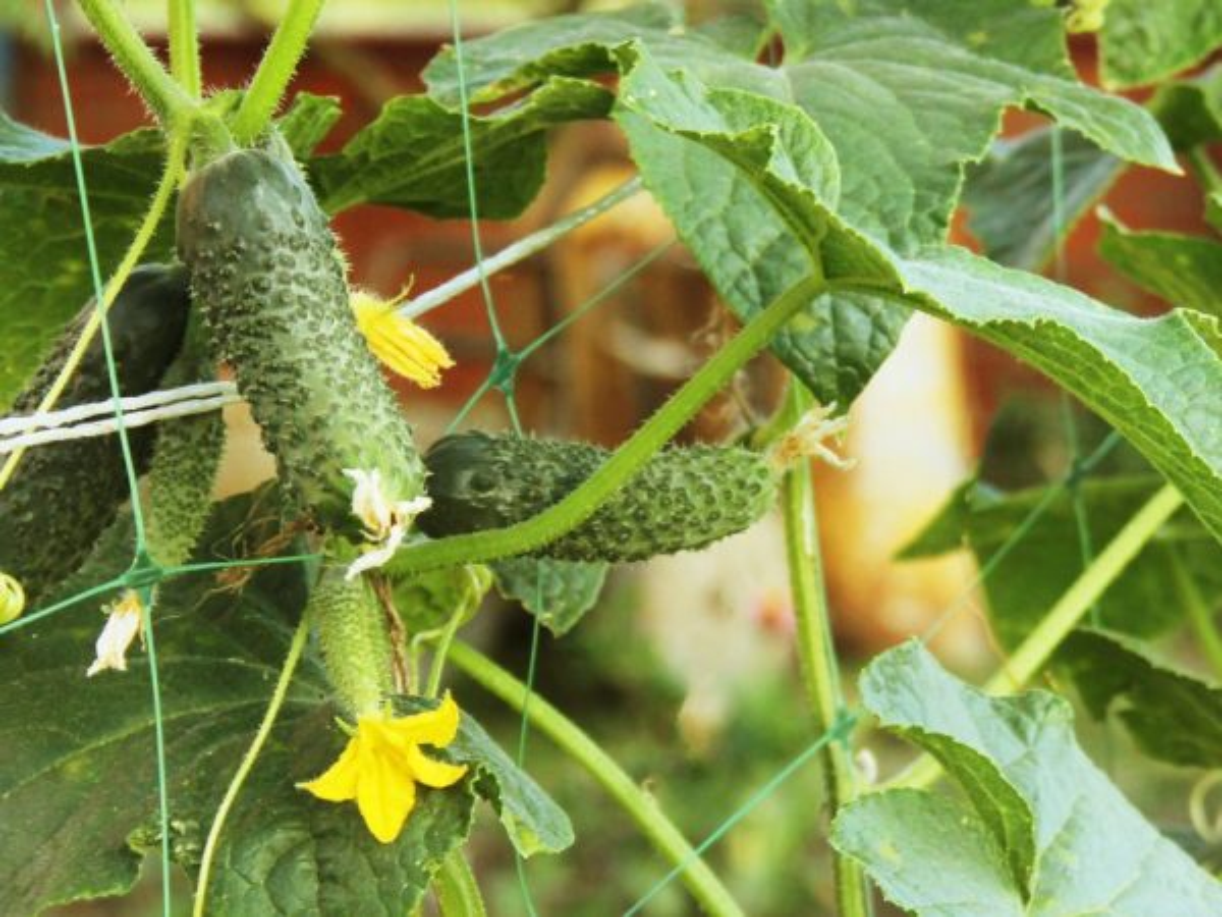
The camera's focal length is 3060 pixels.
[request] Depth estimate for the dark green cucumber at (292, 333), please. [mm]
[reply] Depth: 756 mm.
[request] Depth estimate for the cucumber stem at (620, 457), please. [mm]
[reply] Depth: 797 mm.
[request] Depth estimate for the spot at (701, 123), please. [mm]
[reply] Depth: 771 mm.
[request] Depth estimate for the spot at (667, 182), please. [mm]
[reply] Depth: 866 mm.
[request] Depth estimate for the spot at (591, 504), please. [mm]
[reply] Depth: 798 mm.
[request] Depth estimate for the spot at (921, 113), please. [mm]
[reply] Depth: 901 mm.
